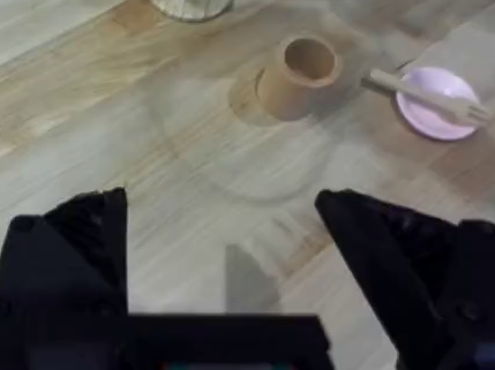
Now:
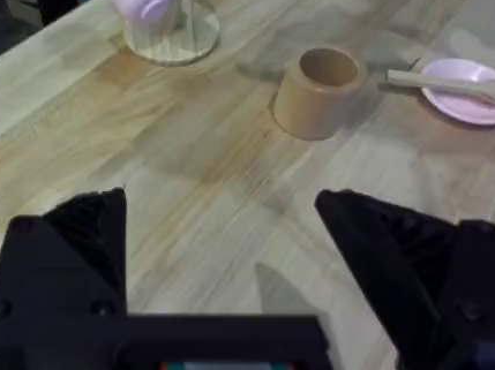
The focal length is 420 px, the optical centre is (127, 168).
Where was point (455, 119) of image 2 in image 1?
[413, 127]
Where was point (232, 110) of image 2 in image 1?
[222, 76]
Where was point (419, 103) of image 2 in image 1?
[391, 104]
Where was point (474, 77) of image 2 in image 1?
[448, 92]
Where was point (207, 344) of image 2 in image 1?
on the gripper
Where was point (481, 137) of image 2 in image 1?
[430, 148]
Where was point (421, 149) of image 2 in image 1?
[374, 147]
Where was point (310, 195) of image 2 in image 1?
[264, 166]
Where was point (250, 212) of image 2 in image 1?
[209, 170]
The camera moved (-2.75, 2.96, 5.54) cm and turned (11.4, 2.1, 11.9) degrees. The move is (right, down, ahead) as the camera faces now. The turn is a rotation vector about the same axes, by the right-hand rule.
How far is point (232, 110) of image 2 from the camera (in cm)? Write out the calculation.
In image 1: (222, 76)
Lens distortion: small
Corrected for the turn = (222, 76) rotated by (-11.4, -2.1, -11.9) degrees = (192, 145)
Disparity in x = 192 - 232 = -40 px
Pixels from centre = 192 - 127 = 65 px
Depth = (focal length * move right - pixels from centre * move ahead) / disparity = (420 * (-2.75) - 65 * 5.54) / (-40) = (-1155 - 360.1) / (-40) = -1515.1 / (-40) = 37.9 cm
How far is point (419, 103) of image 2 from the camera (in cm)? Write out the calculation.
In image 1: (391, 104)
Lens distortion: small
Corrected for the turn = (391, 104) rotated by (-11.4, -2.1, -11.9) degrees = (355, 139)
Disparity in x = 355 - 419 = -64 px
Pixels from centre = 355 - 127 = 228 px
Depth = (focal length * move right - pixels from centre * move ahead) / disparity = (420 * (-2.75) - 228 * 5.54) / (-64) = (-1155 - 1263.12) / (-64) = -2418.12 / (-64) = 37.8 cm
